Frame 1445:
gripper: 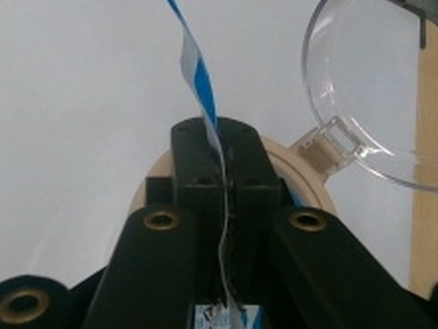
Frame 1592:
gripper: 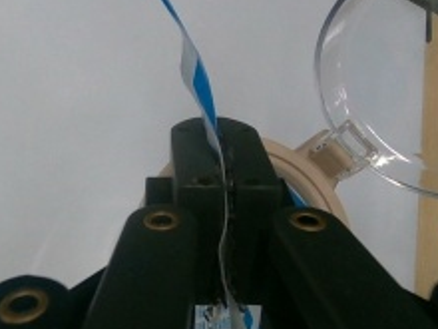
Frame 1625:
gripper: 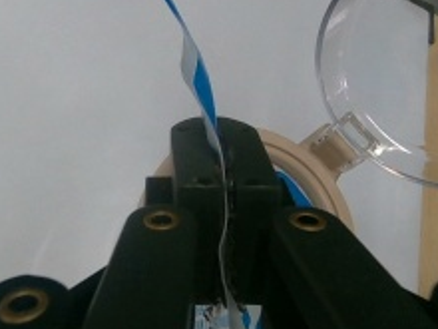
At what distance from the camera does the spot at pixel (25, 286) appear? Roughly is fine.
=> Roughly 0.06 m from the viewpoint.
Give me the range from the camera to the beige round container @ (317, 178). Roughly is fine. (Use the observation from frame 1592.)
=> Roughly 0.17 m.
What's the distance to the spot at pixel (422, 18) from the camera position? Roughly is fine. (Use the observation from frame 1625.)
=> I'd estimate 0.37 m.
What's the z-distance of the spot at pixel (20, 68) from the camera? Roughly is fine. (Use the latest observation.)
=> Estimated at 0.24 m.
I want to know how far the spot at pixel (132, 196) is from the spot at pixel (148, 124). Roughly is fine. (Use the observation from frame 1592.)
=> 0.05 m or so.
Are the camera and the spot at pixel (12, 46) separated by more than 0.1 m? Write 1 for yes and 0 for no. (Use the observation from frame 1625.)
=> 1
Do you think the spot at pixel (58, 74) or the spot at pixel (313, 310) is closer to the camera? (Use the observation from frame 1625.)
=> The spot at pixel (313, 310) is closer to the camera.
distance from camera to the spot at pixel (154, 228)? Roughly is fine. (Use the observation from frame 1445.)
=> About 0.08 m.
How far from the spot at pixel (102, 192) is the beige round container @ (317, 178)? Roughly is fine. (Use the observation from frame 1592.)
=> Best guess: 0.12 m.
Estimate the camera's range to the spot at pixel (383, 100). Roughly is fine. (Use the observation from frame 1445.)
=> About 0.33 m.
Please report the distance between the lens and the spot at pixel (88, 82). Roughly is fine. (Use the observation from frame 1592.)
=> Looks like 0.25 m.
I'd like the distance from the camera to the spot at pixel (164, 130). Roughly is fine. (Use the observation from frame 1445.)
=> Estimated at 0.26 m.
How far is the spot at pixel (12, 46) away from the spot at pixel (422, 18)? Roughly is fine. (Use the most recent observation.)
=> Roughly 0.32 m in a straight line.
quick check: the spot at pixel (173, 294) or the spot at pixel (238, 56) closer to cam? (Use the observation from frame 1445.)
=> Going with the spot at pixel (173, 294).
